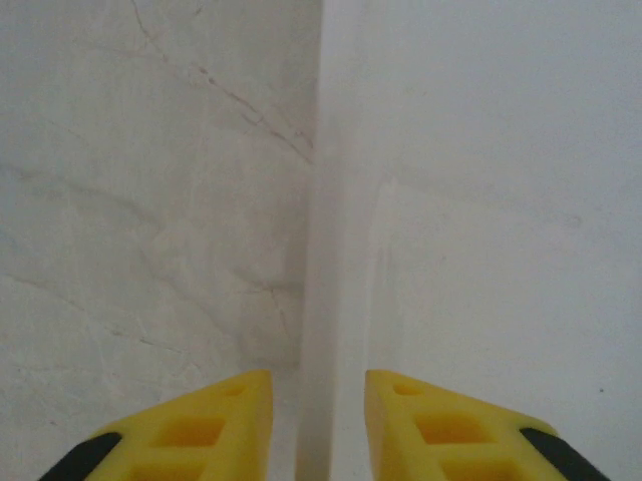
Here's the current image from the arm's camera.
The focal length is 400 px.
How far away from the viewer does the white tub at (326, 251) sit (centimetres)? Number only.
12.8
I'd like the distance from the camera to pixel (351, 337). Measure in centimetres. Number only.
12.9
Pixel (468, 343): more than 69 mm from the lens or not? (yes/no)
Yes
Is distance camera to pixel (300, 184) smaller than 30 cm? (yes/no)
Yes
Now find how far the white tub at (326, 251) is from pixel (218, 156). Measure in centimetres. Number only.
4.6
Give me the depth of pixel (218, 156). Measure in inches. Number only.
5.0
